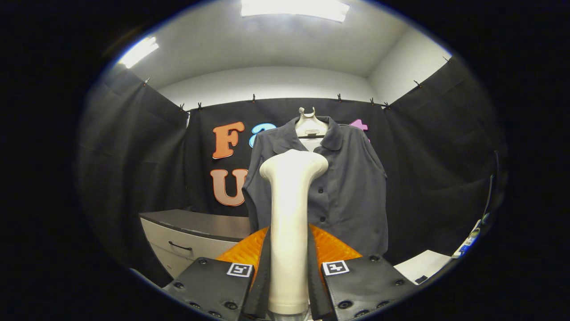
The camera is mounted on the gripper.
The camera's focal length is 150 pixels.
What depth does the camera see the white garment steamer located at (289, 223) at? In inches, please. A rough figure will do. Number only. -> 4
Tell me the distance from the viewpoint to the surface at (306, 80). In inches, please. A rough figure will do. Number only. -> 74
In three-dimensional space, how far apart are the grey buttoned shirt located at (347, 187) and the white garment steamer located at (289, 223)? In inches, please. A rough figure will do. Number only. -> 14
How far into the scene is the grey buttoned shirt located at (347, 187), counting from the camera? In inches, please. A rough figure will do. Number only. -> 17
Please compare the surface at (339, 87) and the surface at (311, 191) and say which is nearer to the camera. -> surface at (311, 191)
